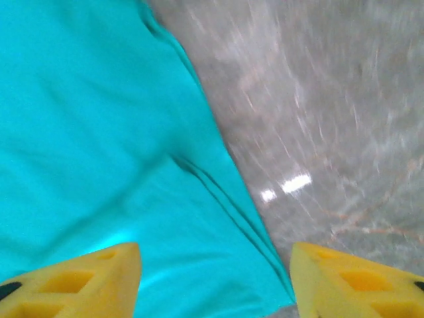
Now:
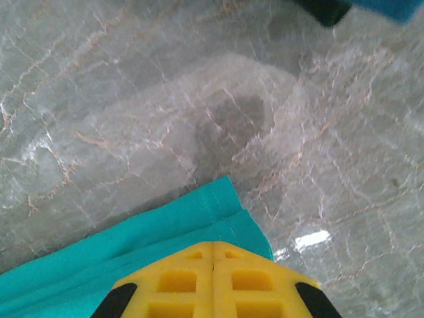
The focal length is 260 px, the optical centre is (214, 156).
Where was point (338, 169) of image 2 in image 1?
[311, 58]
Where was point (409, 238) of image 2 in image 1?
[371, 117]
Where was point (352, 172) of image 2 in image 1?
[322, 61]
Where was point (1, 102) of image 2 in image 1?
out of view
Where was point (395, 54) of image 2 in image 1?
out of view
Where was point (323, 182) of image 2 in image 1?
[298, 72]
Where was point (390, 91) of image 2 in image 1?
out of view
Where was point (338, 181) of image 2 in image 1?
[311, 70]
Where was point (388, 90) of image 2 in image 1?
out of view
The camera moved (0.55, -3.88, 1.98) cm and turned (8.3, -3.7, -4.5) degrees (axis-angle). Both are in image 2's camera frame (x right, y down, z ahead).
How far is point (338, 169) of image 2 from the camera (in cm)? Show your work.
Match in image 1: (311, 58)
Lens distortion: small
Without the rotation = (311, 58) rotated by (-8.3, 3.7, 4.5) degrees = (332, 105)
Parallax in y = 105 - 169 = -64 px
Pixels from centre = 105 - 156 = -51 px
Depth = (focal length * move down - pixels from centre * move ahead) / parallax = (260 * (-3.88) - (-51) * 1.98) / (-64) = (-1008.8 - (-100.98)) / (-64) = -907.82 / (-64) = 14.2 cm
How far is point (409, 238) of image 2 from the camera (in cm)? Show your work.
Match in image 1: (371, 117)
Lens distortion: small
Without the rotation = (371, 117) rotated by (-8.3, 3.7, 4.5) degrees = (395, 168)
Parallax in y = 168 - 238 = -70 px
Pixels from centre = 168 - 156 = 12 px
Depth = (focal length * move down - pixels from centre * move ahead) / parallax = (260 * (-3.88) - 12 * 1.98) / (-70) = (-1008.8 - 23.76) / (-70) = -1032.56 / (-70) = 14.8 cm
